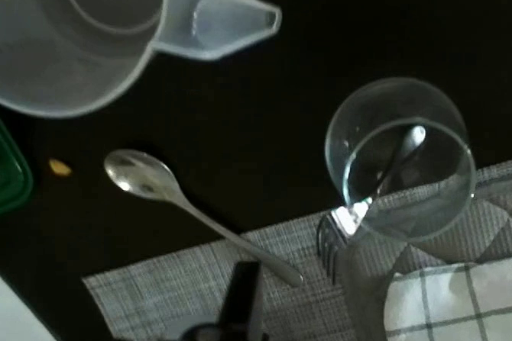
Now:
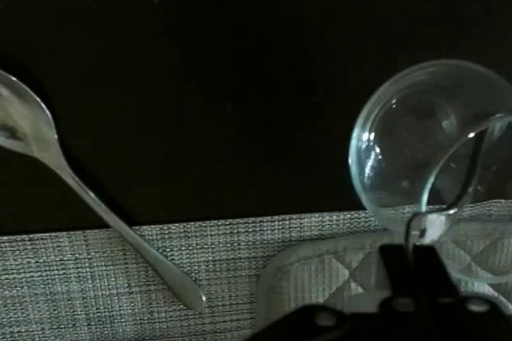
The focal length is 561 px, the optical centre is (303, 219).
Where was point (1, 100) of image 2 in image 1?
[139, 169]
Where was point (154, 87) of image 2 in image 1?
[231, 135]
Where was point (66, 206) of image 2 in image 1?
[193, 228]
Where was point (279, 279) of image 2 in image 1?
[352, 254]
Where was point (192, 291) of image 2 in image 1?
[292, 274]
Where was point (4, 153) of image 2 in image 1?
[148, 202]
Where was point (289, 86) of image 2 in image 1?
[323, 110]
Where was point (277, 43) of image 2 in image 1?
[306, 83]
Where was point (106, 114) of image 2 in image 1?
[205, 161]
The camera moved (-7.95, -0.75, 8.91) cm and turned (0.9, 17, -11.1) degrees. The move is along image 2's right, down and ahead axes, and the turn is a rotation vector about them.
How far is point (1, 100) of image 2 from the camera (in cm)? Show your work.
In image 1: (139, 169)
Lens distortion: small
Corrected for the turn = (139, 169) rotated by (-0.9, -17, 11.1) degrees = (-49, 119)
Shift in x = -49 - 1 = -50 px
Pixels from centre = -49 - 303 = -352 px
Depth = (focal length × move right - pixels from centre × move ahead) / shift = (561 × (-7.95) - (-352) × 8.91) / (-50) = (-4459.95 - (-3136.32)) / (-50) = -1323.63 / (-50) = 26.5 cm
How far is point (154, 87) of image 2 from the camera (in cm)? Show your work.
In image 1: (231, 135)
Lens distortion: small
Corrected for the turn = (231, 135) rotated by (-0.9, -17, 11.1) degrees = (70, 107)
Shift in x = 70 - 154 = -84 px
Pixels from centre = 70 - 303 = -233 px
Depth = (focal length × move right - pixels from centre × move ahead) / shift = (561 × (-7.95) - (-233) × 8.91) / (-84) = (-4459.95 - (-2076.03)) / (-84) = -2383.92 / (-84) = 28.4 cm
